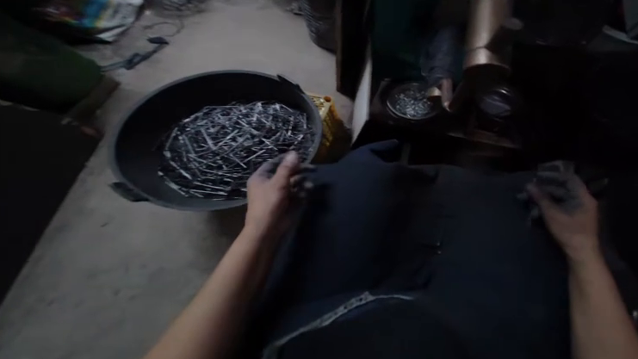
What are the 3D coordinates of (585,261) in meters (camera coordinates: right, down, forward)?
(0.314, 0.136, 0.288)

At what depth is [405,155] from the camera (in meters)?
0.879

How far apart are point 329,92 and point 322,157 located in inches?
14.38

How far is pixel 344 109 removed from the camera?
40.92 inches

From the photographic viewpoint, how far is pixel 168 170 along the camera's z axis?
0.849 metres

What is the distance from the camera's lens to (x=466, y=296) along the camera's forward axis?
426 millimetres

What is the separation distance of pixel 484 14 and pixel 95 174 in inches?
52.86

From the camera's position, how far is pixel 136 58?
1180 millimetres

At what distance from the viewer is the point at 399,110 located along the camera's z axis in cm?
76.7

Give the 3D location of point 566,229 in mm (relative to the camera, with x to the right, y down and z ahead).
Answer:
(303, 89, 295)

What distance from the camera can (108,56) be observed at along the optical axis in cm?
127.0

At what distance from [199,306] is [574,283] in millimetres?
430

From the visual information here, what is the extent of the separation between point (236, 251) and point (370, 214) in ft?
0.613

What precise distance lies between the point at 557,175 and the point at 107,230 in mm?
1341

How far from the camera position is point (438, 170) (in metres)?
0.459

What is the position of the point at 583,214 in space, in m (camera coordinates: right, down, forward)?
(0.323, 0.066, 0.283)

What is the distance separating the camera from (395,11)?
17.97 inches
